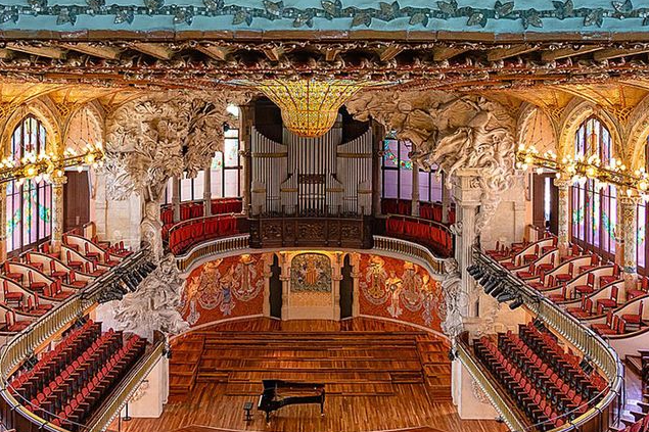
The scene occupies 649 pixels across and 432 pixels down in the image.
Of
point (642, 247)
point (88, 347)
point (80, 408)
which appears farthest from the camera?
point (642, 247)

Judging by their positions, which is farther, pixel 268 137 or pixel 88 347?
pixel 268 137

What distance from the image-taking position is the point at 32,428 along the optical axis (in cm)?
1307

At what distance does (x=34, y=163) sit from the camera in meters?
22.4

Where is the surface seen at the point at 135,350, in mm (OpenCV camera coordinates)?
(-5243, 3711, 20903)

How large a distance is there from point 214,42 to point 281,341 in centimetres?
2343

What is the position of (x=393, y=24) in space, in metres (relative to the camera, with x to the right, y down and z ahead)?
(0.47, -1.30, 4.93)

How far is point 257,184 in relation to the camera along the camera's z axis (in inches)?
1066

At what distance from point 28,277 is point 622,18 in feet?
65.4

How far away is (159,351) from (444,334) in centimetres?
1073

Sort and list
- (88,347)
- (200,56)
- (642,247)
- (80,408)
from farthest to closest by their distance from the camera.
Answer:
(642,247), (88,347), (80,408), (200,56)

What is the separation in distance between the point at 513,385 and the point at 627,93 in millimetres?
8283

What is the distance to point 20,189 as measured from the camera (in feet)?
90.7

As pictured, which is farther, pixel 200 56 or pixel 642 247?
pixel 642 247

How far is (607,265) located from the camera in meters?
21.9

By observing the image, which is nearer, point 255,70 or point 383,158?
point 255,70

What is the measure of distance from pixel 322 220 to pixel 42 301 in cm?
1047

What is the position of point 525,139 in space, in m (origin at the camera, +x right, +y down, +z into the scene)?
(6.95, -2.66, 25.48)

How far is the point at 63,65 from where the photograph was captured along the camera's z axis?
254 inches

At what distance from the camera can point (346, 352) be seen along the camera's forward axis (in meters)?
26.8

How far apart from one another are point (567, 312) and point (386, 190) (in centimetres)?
1147

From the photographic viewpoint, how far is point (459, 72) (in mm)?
7132

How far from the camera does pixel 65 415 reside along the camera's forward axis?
52.0ft
